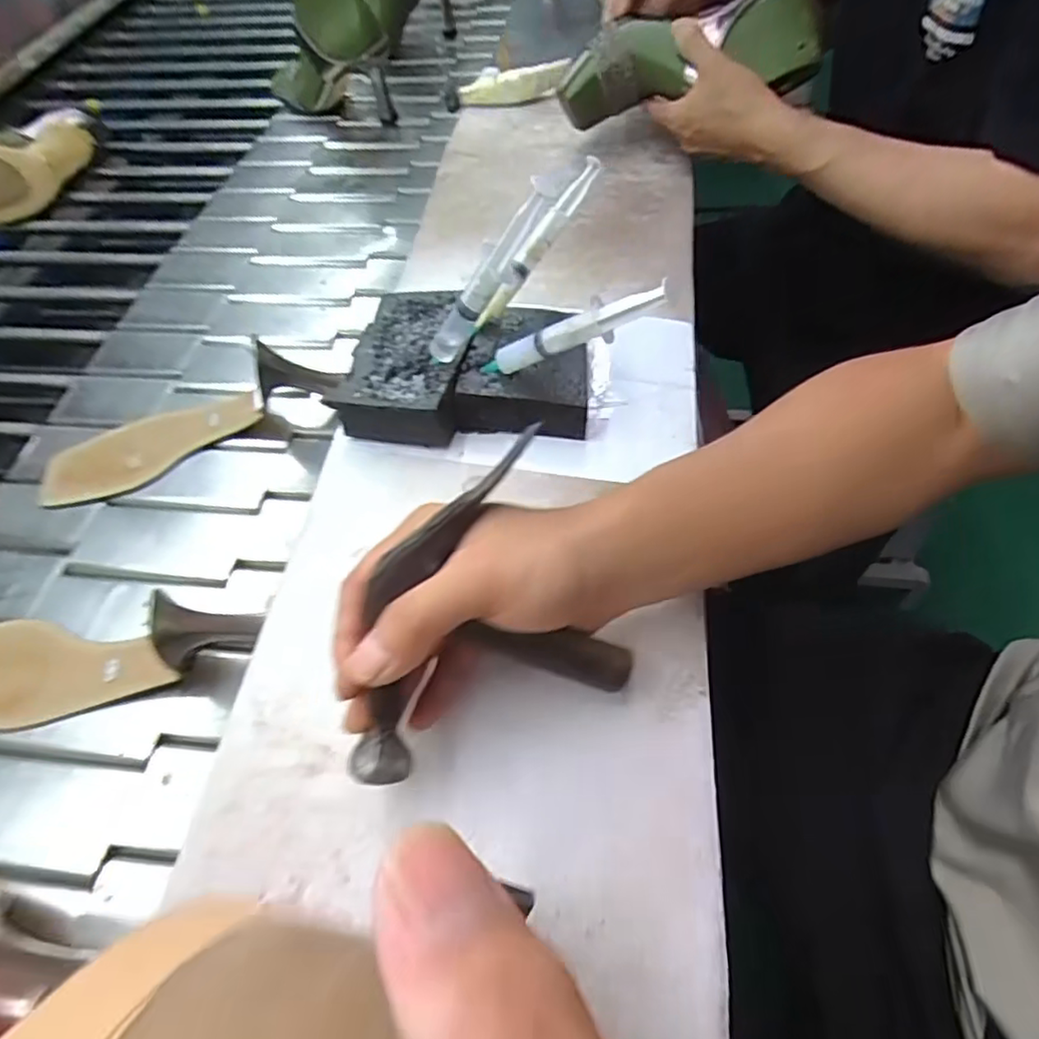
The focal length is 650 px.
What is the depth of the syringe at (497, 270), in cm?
38.4
